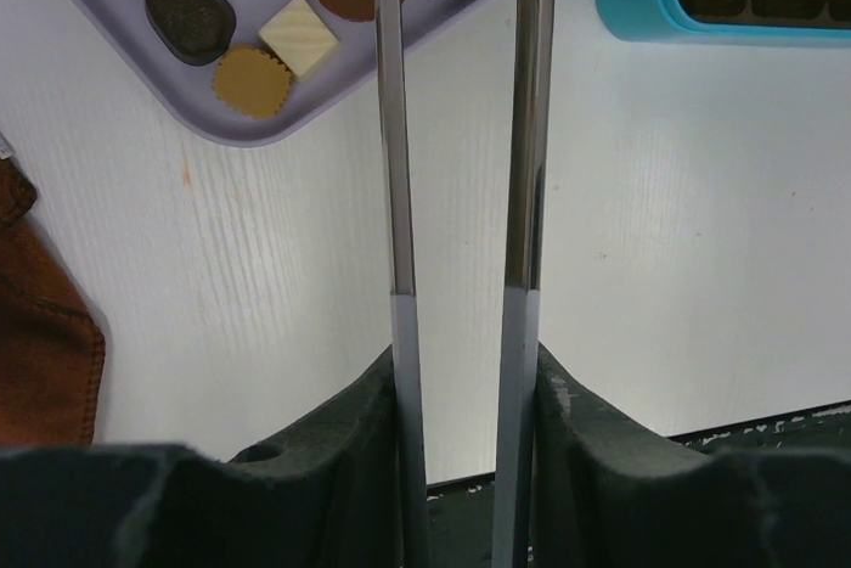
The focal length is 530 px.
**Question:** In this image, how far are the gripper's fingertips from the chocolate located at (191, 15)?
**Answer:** approx. 17 cm

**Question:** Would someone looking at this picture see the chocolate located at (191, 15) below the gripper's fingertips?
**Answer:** no

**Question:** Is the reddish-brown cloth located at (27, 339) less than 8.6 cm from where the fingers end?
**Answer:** no

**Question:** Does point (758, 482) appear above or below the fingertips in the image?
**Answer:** below

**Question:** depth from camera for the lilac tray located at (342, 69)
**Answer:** approx. 23 cm

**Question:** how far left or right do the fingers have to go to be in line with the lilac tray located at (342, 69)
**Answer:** left: 6 cm

